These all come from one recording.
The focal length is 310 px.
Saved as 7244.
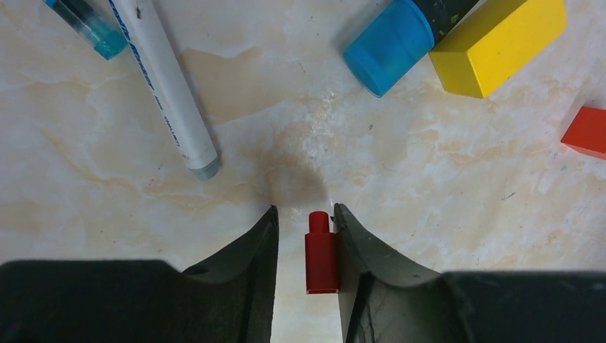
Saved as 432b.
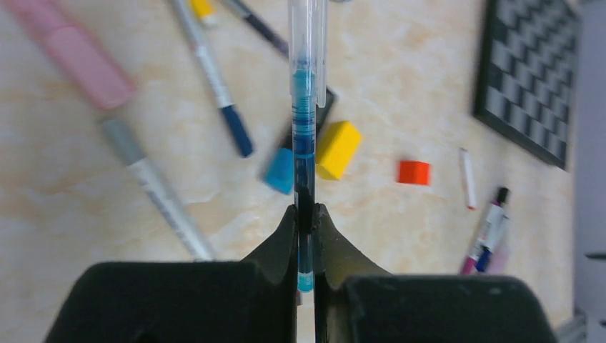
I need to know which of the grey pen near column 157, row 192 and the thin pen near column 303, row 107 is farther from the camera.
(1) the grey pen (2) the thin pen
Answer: 1
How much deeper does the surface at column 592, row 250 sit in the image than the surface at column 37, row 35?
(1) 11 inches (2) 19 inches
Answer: 2
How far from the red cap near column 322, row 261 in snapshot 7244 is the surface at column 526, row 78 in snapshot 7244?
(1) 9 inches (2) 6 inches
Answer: 2
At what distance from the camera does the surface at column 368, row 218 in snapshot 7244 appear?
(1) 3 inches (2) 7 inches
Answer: 2
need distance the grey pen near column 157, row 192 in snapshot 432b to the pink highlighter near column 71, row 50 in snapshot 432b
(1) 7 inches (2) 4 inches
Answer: 2
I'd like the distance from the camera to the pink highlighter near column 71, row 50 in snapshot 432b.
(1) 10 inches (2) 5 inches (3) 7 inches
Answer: 3
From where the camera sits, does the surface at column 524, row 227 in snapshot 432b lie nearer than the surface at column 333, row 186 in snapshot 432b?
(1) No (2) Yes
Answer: 1
